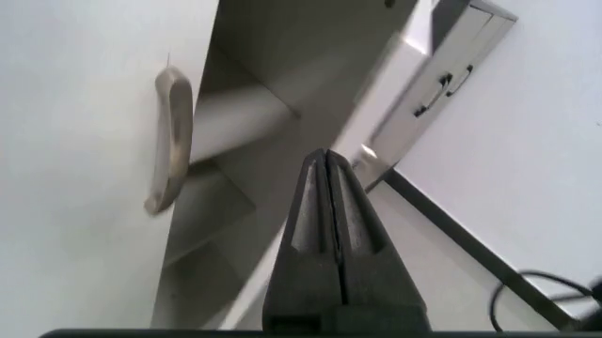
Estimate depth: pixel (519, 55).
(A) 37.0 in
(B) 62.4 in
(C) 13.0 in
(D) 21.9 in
A

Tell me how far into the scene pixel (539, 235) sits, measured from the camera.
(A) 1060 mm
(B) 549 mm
A

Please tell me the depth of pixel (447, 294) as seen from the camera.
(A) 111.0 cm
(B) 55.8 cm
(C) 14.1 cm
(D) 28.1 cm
A

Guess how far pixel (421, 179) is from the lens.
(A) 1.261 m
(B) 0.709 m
A

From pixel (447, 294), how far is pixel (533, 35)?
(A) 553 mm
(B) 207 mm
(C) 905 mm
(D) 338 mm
C

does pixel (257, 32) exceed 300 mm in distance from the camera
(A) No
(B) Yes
B

